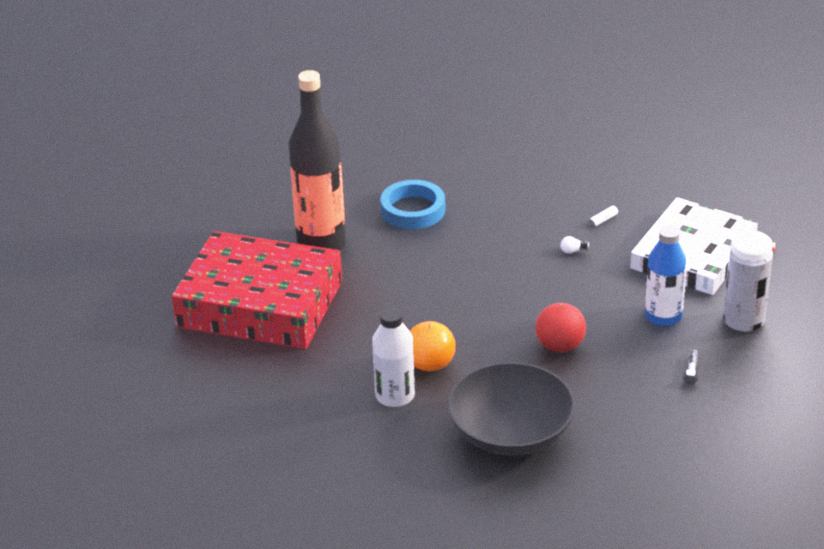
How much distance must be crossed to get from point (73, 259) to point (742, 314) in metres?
1.022

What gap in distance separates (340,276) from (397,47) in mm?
702

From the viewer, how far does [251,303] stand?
259.3cm

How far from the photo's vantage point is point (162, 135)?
3060 millimetres

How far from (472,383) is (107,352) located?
1.772ft

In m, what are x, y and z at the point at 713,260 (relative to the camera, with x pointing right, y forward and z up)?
(0.450, 2.687, 0.021)

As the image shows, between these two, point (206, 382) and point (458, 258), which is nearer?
point (206, 382)

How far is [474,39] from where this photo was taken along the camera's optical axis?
3.285 m

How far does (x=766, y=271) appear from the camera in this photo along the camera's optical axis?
8.325 feet

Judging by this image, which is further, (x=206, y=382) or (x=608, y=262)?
(x=608, y=262)

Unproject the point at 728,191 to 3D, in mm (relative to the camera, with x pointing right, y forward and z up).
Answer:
(506, 2881, 132)

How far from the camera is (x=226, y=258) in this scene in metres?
2.680

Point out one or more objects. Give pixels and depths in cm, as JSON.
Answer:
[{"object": "box", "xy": [257, 289], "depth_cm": 261.9}]

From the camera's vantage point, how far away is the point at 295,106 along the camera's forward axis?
3.122 m

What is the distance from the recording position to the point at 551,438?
2.367 m

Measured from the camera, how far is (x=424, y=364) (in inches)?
99.21

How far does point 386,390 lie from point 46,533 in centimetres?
49.5

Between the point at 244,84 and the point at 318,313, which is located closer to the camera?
the point at 318,313
